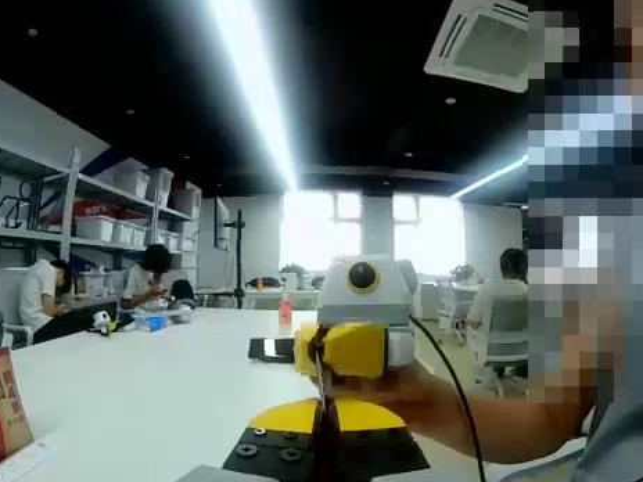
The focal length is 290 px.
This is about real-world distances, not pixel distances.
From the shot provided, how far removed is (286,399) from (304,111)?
2.928m

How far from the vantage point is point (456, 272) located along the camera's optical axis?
4.502 m

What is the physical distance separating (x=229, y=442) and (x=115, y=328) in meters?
0.973

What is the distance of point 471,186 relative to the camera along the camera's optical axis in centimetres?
456.3

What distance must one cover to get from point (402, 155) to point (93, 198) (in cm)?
406.3

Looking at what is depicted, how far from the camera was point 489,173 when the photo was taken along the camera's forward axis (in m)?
4.072

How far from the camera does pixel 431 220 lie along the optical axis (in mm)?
5157

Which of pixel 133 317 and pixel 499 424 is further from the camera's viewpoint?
pixel 133 317

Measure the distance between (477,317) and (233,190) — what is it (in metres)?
4.720

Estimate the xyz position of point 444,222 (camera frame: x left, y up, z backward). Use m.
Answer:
(-2.283, 0.378, -5.125)

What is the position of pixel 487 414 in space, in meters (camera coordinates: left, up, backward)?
(-0.170, -0.176, -0.225)

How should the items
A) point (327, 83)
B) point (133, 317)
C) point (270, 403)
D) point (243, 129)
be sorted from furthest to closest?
point (243, 129) → point (327, 83) → point (133, 317) → point (270, 403)

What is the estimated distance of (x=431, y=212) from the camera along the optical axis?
5178 millimetres

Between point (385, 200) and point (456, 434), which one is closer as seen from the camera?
point (456, 434)

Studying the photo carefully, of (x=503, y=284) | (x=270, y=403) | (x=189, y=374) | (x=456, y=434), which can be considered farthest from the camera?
(x=503, y=284)

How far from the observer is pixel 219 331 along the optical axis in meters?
1.196

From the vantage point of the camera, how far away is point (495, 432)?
212 millimetres

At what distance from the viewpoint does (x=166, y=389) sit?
55.0 centimetres

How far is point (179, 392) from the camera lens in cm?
54.4

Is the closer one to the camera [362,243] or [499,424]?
[499,424]

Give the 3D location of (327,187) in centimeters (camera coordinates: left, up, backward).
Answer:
(-10.9, 98.4, -533.0)

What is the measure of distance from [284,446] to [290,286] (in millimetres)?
3702

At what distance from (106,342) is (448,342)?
3812 millimetres
